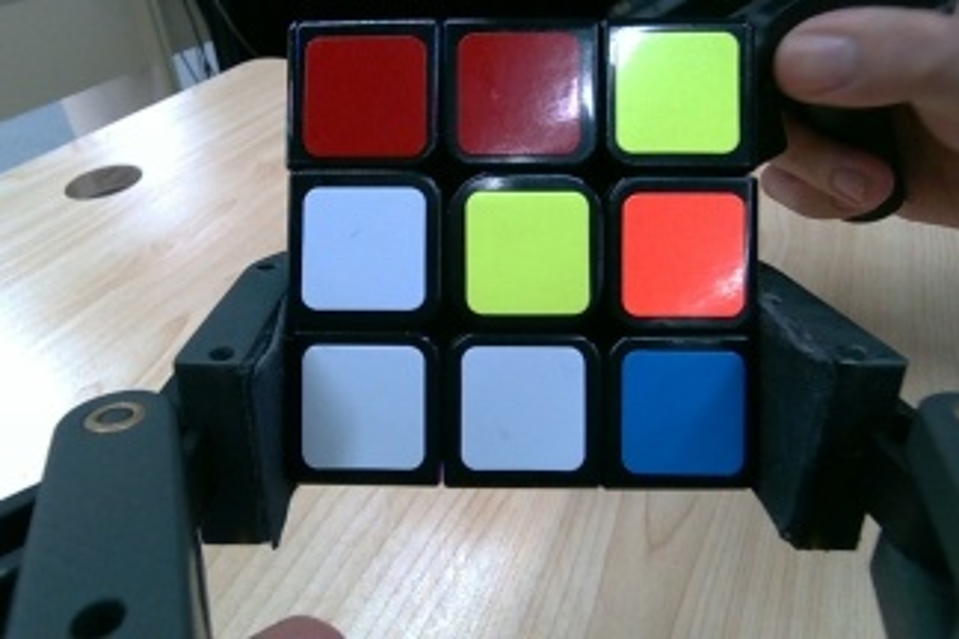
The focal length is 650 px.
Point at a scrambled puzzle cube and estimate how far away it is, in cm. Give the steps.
Location: (522, 297)
Edges: (291, 254), (753, 254)
Size in pixels = 753 − 291 = 462 px
Physical size ≈ 5.9 cm
Distance from the camera = focal length × physical size / size in pixels = 650 × 5.9 / 462 = 8.3 cm
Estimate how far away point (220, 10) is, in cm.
132.1
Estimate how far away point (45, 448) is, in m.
0.242
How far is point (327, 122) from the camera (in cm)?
8.2
